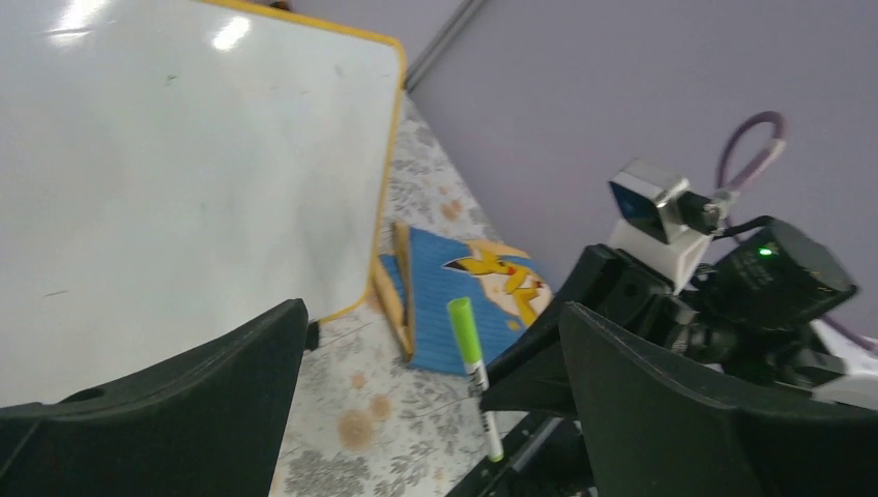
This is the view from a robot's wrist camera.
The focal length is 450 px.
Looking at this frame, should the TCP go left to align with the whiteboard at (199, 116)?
Yes.

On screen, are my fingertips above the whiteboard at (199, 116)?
No.

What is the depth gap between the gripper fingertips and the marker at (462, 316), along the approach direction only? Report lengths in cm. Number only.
4.2

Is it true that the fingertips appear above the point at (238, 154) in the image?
No.

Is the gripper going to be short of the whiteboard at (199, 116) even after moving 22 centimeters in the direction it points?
No.

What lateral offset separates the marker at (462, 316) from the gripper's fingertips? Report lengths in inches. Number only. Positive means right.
+0.5

